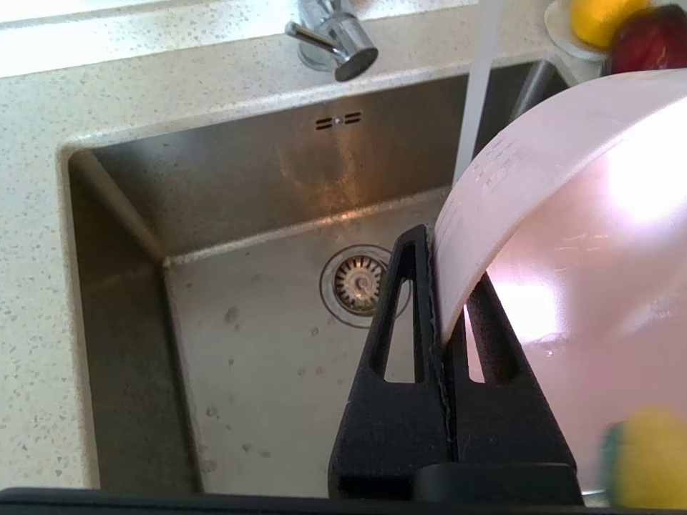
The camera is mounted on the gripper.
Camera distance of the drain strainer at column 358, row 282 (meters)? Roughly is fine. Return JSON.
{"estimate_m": 0.58}
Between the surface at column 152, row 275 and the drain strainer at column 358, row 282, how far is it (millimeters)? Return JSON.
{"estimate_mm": 234}
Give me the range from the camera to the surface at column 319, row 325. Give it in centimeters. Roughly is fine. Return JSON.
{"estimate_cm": 57}
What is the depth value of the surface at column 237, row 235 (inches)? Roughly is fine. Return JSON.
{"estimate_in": 22}
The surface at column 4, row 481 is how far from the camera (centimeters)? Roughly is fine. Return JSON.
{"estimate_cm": 30}
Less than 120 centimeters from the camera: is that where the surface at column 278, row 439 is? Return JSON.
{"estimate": true}
